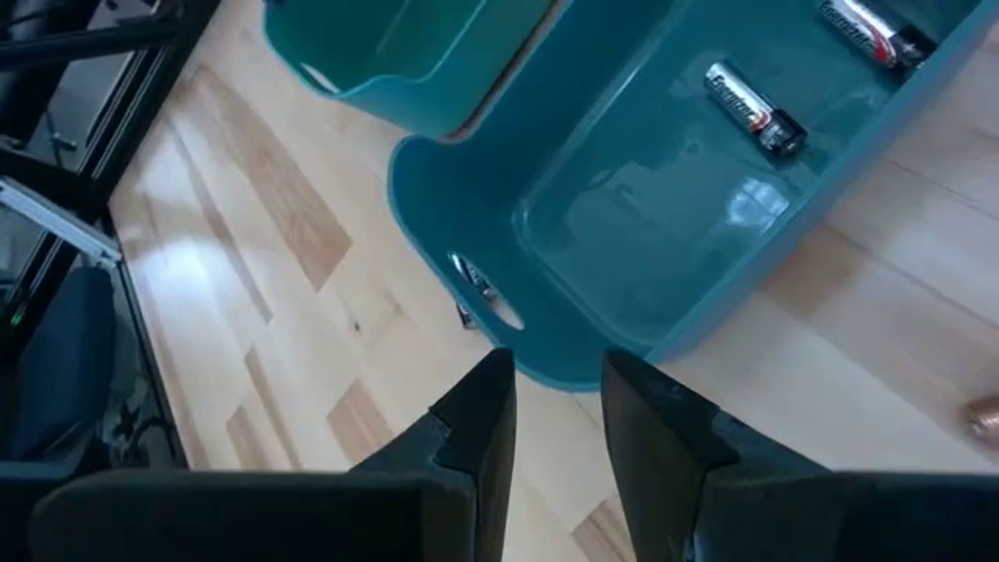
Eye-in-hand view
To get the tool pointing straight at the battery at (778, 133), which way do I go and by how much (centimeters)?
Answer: right 9.6 and up 4.2
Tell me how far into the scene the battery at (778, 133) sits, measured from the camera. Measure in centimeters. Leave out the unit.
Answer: 19.7
